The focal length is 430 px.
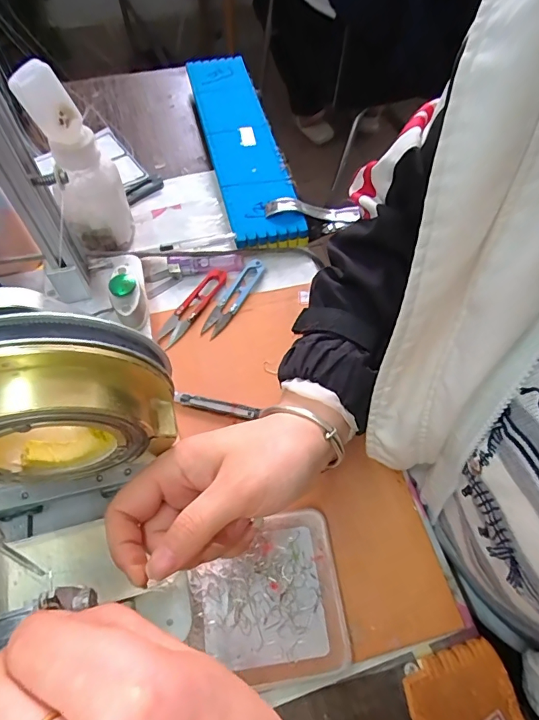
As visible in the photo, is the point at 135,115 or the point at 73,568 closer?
the point at 73,568

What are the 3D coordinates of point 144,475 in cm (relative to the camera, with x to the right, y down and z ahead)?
(-6.9, 6.3, 23.9)

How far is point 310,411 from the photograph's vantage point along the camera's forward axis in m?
0.267

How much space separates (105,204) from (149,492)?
0.300 metres

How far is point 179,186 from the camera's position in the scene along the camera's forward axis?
526 mm

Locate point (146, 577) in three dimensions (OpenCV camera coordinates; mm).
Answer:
(-61, 107, 214)

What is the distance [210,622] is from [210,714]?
0.617 feet

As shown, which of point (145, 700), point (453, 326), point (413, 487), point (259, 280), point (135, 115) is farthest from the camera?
point (135, 115)

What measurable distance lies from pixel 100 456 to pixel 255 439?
0.282ft

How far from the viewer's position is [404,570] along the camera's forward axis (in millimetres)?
322

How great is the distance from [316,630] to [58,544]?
0.617 feet

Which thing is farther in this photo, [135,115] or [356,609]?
[135,115]

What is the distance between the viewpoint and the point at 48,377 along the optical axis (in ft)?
0.627

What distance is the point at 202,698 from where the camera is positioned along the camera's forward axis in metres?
0.133

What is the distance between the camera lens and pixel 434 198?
190 mm

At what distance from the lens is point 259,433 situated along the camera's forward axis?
251 mm

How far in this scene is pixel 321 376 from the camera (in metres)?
0.275

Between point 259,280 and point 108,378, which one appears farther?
point 259,280

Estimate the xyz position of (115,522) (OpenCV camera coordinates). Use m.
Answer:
(-0.081, 0.085, 0.227)

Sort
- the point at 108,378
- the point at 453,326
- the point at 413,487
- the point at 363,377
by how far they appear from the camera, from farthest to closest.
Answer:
the point at 413,487
the point at 363,377
the point at 453,326
the point at 108,378

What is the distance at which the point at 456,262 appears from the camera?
0.661 feet

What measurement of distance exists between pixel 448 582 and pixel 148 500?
0.765 ft

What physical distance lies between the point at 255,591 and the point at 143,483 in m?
0.139
